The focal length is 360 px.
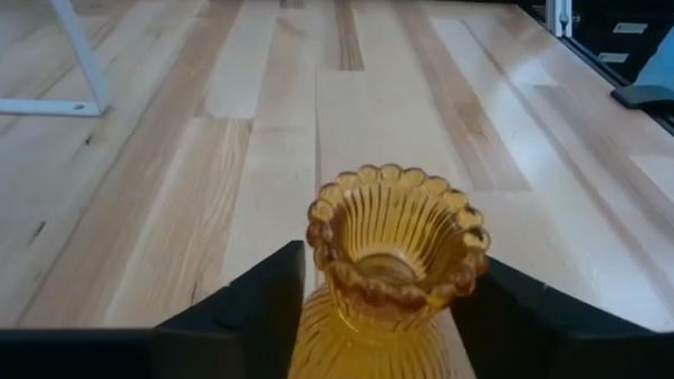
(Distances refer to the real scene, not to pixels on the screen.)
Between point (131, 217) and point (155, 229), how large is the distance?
18 mm

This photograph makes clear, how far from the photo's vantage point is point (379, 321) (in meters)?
0.080

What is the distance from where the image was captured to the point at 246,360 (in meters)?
0.060

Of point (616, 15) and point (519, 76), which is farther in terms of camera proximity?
point (616, 15)

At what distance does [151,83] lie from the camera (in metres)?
0.321

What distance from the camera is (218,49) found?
0.380 metres

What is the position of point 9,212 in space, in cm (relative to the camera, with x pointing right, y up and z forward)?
(-18.5, -1.3, 20.5)

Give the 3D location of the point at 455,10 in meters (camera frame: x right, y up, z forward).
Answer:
(0.173, 0.259, 0.523)

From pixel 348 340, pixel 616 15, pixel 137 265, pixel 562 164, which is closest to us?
pixel 348 340

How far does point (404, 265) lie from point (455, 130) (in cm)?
21.0

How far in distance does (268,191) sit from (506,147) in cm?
18.1

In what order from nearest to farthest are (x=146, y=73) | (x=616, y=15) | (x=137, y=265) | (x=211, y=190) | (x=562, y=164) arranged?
1. (x=137, y=265)
2. (x=211, y=190)
3. (x=562, y=164)
4. (x=146, y=73)
5. (x=616, y=15)

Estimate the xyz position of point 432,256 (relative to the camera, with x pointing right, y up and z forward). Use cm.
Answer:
(2.5, -1.8, 9.4)

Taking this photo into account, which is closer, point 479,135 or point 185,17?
point 479,135

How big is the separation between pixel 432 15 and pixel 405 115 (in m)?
0.280

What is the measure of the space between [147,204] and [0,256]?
7.1 centimetres

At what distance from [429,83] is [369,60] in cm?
7.0

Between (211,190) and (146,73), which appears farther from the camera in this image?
(146,73)

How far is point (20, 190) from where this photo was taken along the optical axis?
217 millimetres

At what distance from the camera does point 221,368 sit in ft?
0.165

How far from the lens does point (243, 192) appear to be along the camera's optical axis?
0.736 ft

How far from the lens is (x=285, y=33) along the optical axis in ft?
1.383

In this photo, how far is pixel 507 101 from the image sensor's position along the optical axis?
325 millimetres
